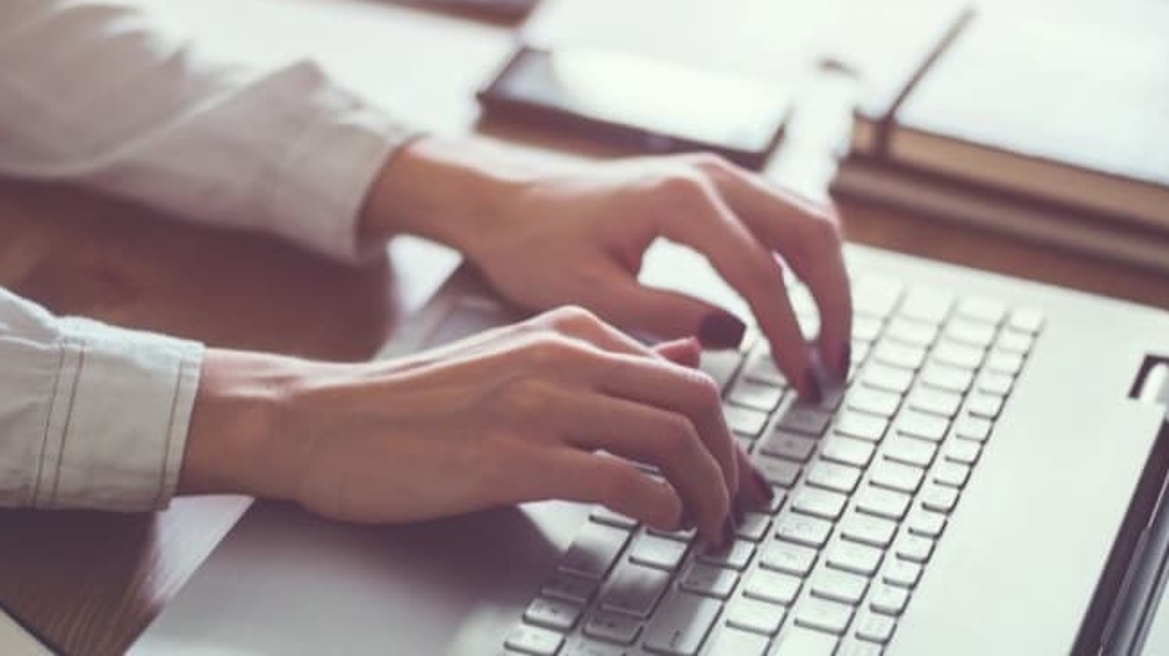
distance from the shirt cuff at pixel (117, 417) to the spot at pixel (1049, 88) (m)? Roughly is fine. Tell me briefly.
Looks like 0.5 meters.
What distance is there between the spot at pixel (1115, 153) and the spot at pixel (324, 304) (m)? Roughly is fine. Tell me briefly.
Just about 0.4 meters.
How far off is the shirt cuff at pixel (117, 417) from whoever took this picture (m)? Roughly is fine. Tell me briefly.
1.3 meters from the camera.
